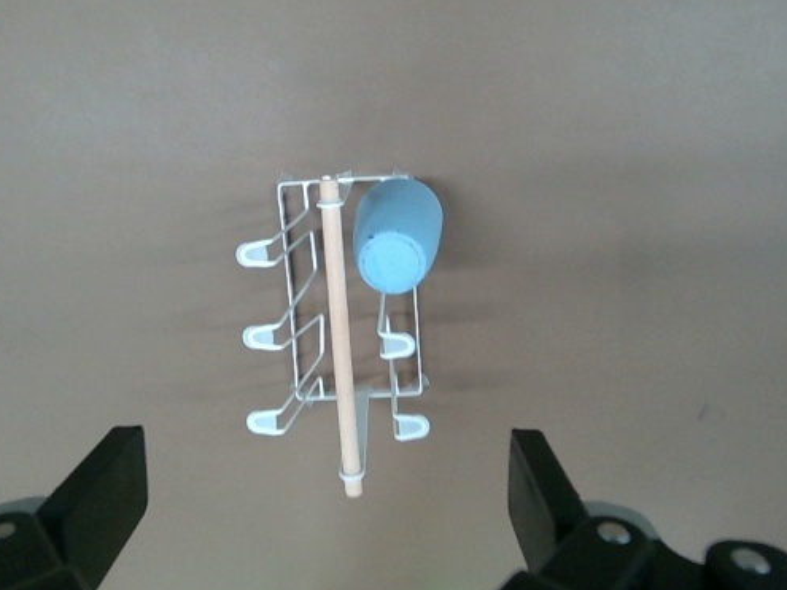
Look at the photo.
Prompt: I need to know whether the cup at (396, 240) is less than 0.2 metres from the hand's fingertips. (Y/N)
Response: N

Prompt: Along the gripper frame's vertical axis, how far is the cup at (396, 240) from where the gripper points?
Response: 0.030 metres up

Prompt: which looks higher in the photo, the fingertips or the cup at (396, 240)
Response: the cup at (396, 240)

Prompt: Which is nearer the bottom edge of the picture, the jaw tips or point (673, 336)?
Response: the jaw tips

